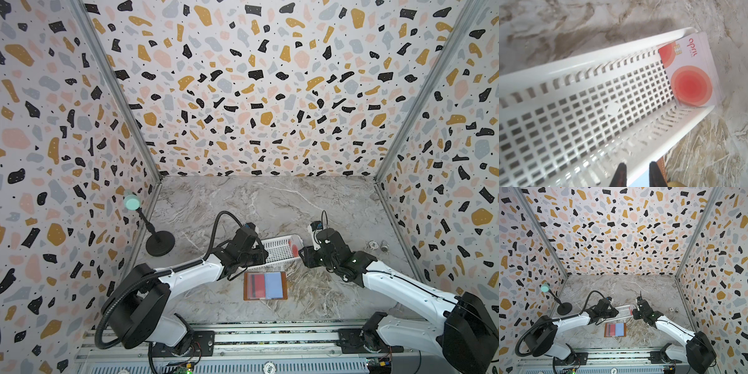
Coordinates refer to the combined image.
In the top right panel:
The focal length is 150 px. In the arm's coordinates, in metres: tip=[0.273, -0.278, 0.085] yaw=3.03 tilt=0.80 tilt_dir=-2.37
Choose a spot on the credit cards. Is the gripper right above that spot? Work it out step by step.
Credit cards: at (689, 76)
Where the gripper would land: (598, 148)
Gap right in the picture: about 0.107 m
Gap up in the picture: about 0.074 m
Picture right, in the arm's axes = (cos(yaw), sin(yaw)) = (cos(3.03), sin(3.03)) = (-0.994, 0.111)
Picture up, in the arm's axes = (-sin(yaw), cos(yaw)) = (-0.111, -0.994)
Move = gap right * picture right + gap up * picture up = 0.107 * (-0.994, 0.111) + 0.074 * (-0.111, -0.994) = (-0.115, -0.062) m
Goal = tip + move = (0.273, -0.278) + (-0.115, -0.062) = (0.158, -0.340) m
Length of the move = sqrt((-0.115)^2 + (-0.062)^2) = 0.131 m
Lined up (within 0.02 m)? 0.131 >= 0.02, so no
